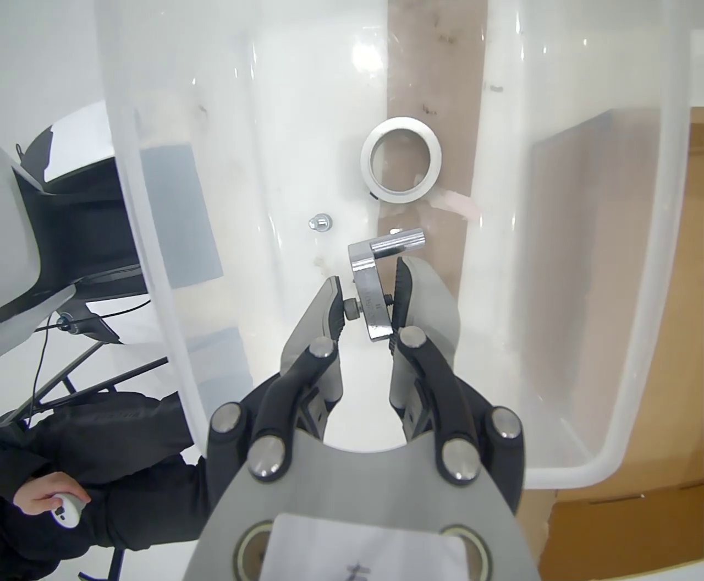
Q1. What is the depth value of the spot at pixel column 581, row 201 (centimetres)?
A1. 12.3 cm

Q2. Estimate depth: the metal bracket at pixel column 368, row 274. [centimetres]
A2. 11.5 cm

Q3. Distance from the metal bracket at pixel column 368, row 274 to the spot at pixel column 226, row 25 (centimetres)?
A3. 18.4 cm

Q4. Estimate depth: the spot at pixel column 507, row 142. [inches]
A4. 6.4 in

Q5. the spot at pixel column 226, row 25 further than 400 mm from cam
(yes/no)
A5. No

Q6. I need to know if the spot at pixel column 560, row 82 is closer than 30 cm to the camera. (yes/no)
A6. Yes

